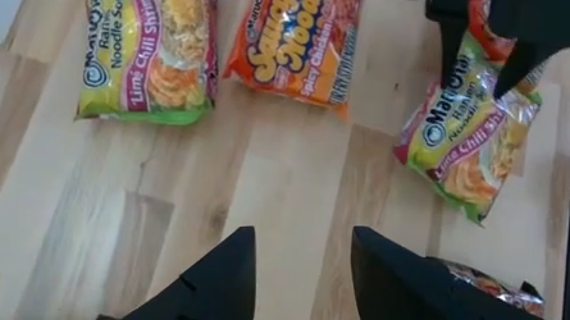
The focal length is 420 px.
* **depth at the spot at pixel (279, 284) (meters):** 0.337
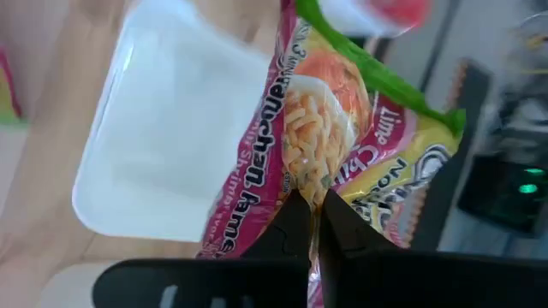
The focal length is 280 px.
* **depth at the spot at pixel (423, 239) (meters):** 2.057
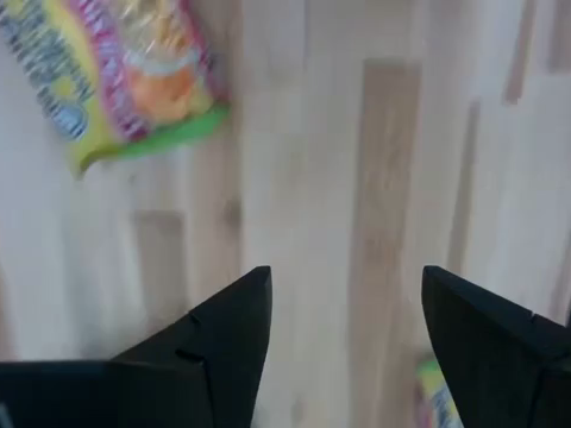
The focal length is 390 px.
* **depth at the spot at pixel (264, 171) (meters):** 0.292
